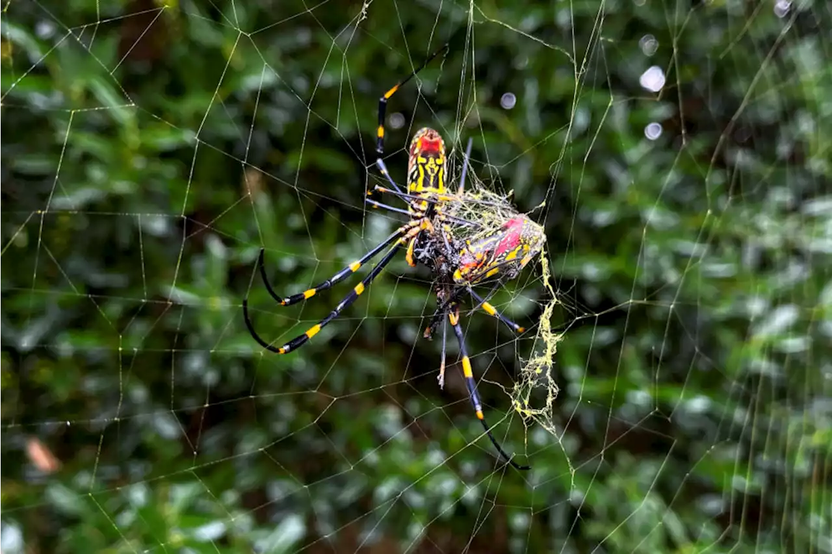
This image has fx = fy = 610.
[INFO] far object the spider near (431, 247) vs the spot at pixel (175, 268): The spot at pixel (175, 268)
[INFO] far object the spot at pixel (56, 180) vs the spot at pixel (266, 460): The spot at pixel (266, 460)
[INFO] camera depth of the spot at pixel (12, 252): 14.1 cm
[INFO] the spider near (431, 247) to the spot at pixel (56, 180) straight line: 8.6 cm
